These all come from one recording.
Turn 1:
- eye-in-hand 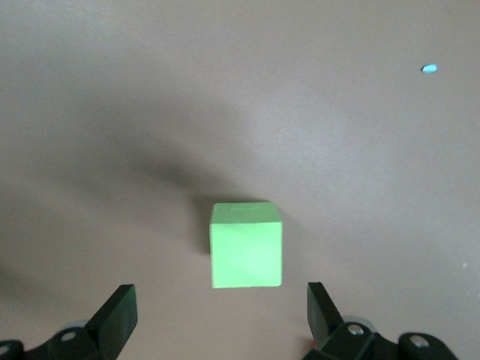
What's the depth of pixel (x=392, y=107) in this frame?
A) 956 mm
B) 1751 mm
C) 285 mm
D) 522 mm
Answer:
C
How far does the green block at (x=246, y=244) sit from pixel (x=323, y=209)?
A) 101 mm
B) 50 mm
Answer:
A
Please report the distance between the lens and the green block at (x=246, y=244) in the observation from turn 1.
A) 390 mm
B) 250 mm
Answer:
B
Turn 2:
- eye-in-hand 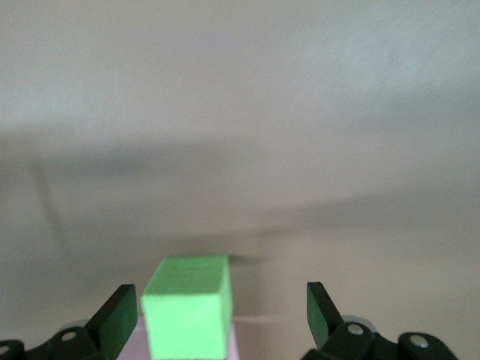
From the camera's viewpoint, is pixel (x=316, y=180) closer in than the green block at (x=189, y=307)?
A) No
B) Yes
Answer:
A
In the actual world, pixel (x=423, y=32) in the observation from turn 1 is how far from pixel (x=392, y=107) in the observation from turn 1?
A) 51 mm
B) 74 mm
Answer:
B
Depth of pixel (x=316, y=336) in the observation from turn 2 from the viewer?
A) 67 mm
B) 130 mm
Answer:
B
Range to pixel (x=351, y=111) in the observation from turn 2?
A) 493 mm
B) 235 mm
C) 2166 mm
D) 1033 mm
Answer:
B
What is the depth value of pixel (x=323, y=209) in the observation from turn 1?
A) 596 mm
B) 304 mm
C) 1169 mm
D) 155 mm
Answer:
B
